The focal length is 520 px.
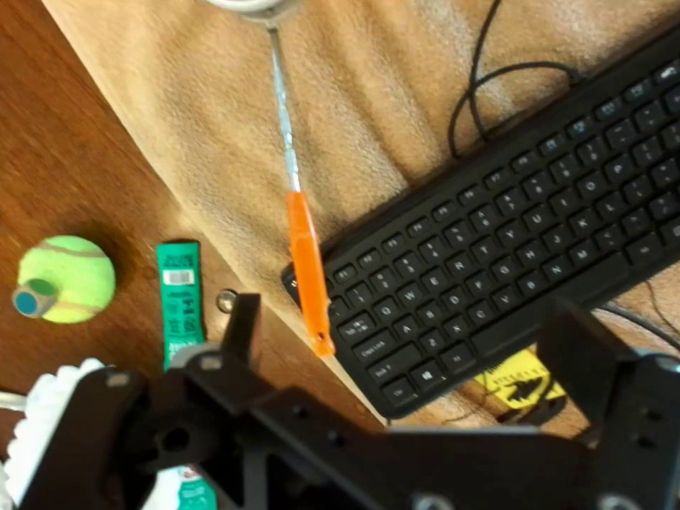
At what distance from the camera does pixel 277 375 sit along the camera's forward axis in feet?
1.385

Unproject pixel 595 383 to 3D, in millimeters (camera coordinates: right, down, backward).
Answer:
(63, 32, -135)

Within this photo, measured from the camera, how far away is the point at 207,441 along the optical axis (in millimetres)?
115

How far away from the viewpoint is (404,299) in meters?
0.353

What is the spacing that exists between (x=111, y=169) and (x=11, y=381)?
0.708 feet

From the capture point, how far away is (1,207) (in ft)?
1.270

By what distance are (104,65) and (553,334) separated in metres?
0.329

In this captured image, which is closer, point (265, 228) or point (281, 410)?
point (281, 410)

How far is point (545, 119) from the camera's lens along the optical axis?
1.067 feet

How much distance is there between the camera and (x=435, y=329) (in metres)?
0.362

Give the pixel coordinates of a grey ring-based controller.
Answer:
(249, 6)

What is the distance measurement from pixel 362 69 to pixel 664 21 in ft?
0.589

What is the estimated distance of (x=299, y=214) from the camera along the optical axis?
0.323 meters

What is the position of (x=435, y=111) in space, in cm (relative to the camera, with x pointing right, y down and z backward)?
(6.2, -9.5, -34.9)

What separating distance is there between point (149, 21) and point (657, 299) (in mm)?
400

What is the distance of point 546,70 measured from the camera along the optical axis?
0.336 m

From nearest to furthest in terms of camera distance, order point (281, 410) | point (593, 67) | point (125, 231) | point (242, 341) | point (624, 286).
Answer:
point (281, 410) → point (242, 341) → point (593, 67) → point (624, 286) → point (125, 231)

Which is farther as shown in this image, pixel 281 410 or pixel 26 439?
pixel 26 439
